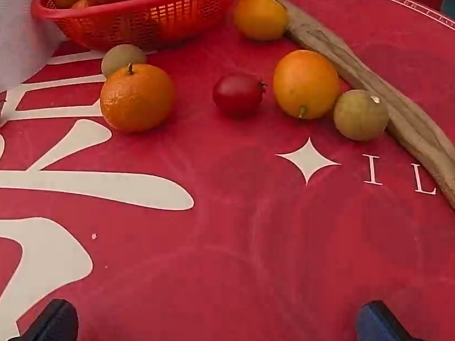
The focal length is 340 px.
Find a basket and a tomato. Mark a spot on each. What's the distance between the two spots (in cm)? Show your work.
Basket: at (162, 19), depth ≈ 18.0 cm
Tomato: at (238, 93), depth ≈ 15.8 cm
Gap across the image ≈ 7.2 cm
Depth gap = 18.0 − 15.8 = 2.2 cm
Distance = √(gap across the image² + depth gap²) = √(7.2² + 2.2²) = 7.5 cm
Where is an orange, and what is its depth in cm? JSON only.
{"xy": [305, 76], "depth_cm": 14.6}
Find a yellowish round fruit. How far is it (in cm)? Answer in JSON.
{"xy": [259, 17], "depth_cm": 19.3}
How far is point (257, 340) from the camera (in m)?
0.111
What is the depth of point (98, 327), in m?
0.116
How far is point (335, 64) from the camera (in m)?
0.187
